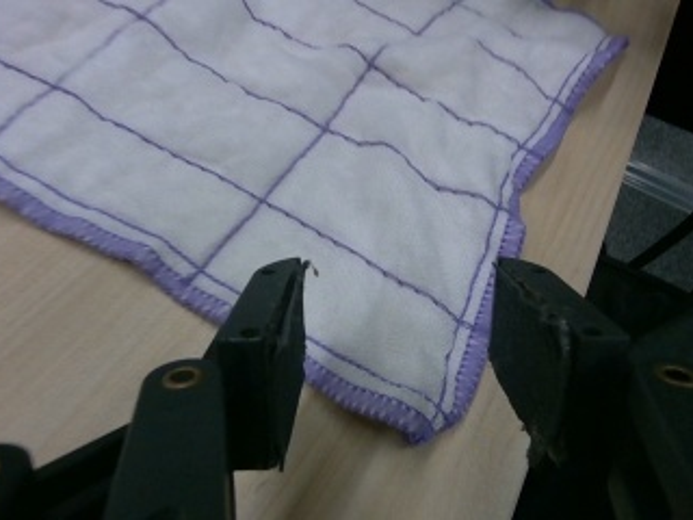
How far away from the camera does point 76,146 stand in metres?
0.17

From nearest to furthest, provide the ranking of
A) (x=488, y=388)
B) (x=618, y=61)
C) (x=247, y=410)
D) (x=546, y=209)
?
(x=247, y=410), (x=488, y=388), (x=546, y=209), (x=618, y=61)

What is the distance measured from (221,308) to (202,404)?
8.0cm

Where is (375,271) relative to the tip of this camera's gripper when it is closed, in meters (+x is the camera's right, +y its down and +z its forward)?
(-0.004, -0.004, 0.038)

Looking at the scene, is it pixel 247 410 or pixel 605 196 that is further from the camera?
pixel 605 196

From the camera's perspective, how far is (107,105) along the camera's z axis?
18.0 centimetres

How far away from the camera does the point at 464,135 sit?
19.3cm

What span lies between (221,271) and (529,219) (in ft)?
0.37

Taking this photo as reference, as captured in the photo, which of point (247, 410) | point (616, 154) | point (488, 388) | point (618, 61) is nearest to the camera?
point (247, 410)

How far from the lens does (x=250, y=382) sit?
7.0 centimetres

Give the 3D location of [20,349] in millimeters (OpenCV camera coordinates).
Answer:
(-86, 24, 127)

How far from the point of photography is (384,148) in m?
0.18

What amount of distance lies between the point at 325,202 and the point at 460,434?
87 mm

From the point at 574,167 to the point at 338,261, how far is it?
11.3cm

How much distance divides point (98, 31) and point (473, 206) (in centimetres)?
17.4

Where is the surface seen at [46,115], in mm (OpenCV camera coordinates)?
(-109, -52, 173)

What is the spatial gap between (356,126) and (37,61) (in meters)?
0.13

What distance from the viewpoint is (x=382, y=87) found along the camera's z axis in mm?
204

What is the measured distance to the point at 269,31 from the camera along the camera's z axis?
21.8cm

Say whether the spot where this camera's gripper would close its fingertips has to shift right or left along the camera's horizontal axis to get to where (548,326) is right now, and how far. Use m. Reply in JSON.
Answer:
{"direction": "right", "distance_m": 0.019}

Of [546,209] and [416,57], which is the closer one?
[546,209]

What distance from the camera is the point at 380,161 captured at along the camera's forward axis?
0.18 metres

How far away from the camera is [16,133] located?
0.547 feet

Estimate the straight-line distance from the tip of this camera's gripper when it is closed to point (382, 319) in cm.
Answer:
3.2

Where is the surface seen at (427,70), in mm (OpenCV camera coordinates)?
(38, -87, 215)

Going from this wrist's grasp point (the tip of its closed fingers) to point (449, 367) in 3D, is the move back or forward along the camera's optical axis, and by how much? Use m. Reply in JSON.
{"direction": "forward", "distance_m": 0.025}
